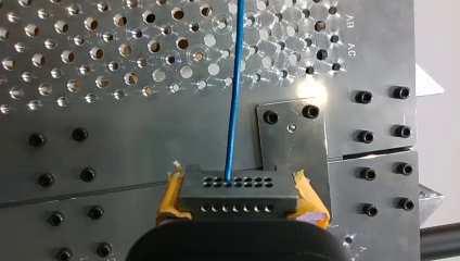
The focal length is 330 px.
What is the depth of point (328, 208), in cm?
25.7
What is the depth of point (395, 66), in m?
0.247
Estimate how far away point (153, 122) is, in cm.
24.0
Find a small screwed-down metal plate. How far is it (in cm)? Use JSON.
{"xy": [381, 237], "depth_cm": 27.0}
